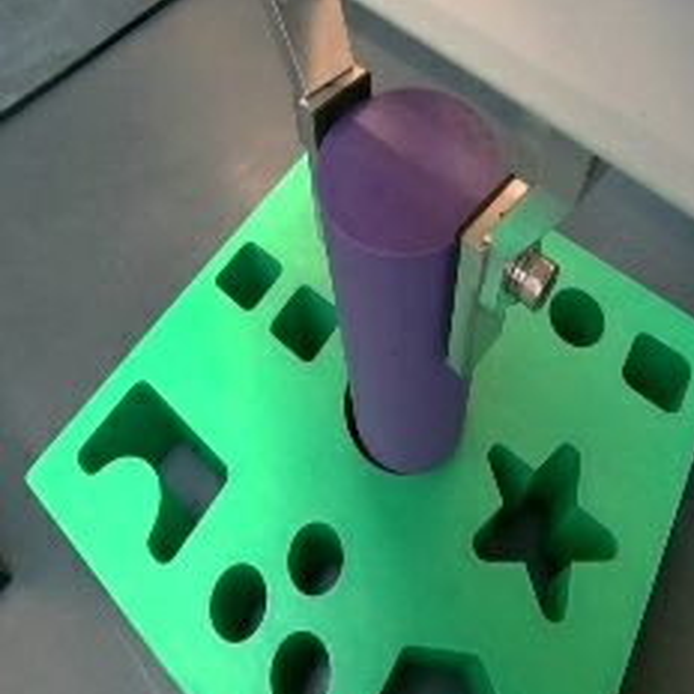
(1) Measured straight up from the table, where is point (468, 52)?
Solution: about 18.6 cm
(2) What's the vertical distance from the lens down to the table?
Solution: about 23.4 cm
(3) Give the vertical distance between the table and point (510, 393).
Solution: about 4.5 cm
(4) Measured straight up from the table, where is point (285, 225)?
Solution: about 4.7 cm
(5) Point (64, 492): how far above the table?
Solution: about 4.9 cm
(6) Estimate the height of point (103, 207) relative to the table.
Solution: about 0.0 cm
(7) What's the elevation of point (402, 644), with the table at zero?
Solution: about 4.7 cm
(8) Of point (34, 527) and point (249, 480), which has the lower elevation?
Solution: point (34, 527)
